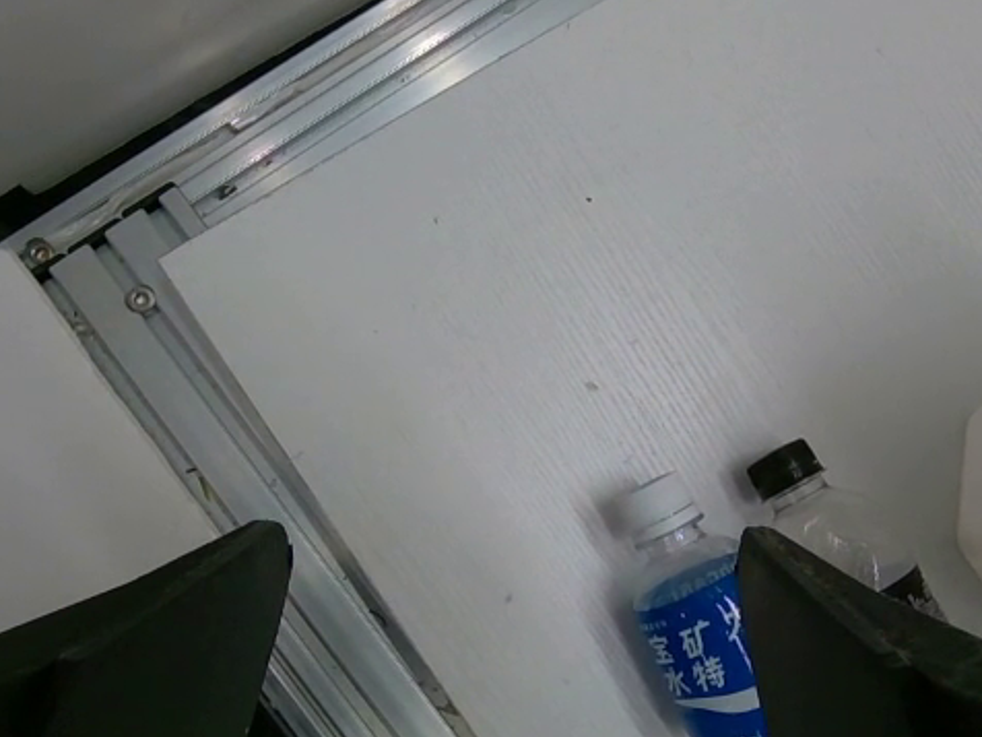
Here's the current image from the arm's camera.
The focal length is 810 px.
Where in the image can you see a blue bottle?

column 702, row 661

Give the horizontal offset in the image from the fingertips to the black-cap bottle at column 832, row 529. Measure in cm. A rough figure will do.

Right 13 centimetres

Find a metal rail. Give the pixel, then the depth in cm.

column 205, row 391, 36 centimetres

